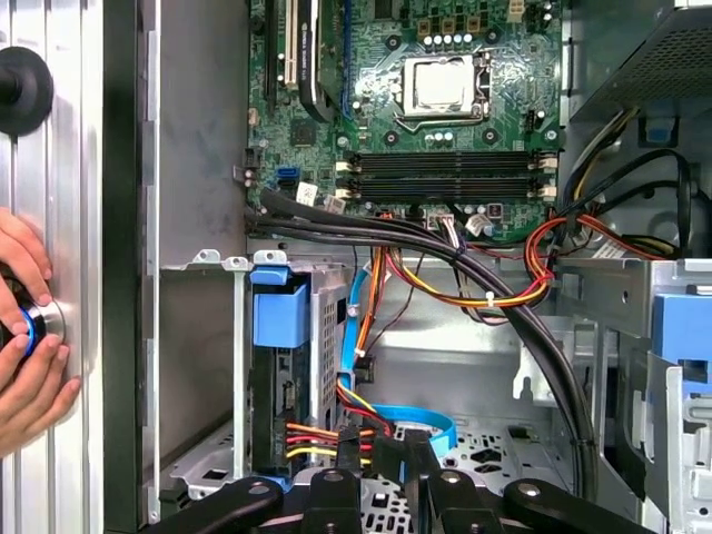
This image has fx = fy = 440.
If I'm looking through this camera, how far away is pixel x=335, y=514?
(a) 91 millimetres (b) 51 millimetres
(a) 91 millimetres
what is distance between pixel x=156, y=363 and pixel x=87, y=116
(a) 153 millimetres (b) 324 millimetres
(b) 324 millimetres
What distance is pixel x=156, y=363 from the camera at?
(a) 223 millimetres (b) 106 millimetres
(a) 223 millimetres
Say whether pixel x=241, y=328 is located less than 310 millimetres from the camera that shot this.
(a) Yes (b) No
(a) Yes
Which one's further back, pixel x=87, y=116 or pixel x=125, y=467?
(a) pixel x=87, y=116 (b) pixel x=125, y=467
(a) pixel x=87, y=116
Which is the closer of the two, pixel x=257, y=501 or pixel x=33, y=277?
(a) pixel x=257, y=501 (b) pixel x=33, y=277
(a) pixel x=257, y=501
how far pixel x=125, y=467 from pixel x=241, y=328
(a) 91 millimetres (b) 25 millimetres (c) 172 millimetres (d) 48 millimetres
(a) 91 millimetres
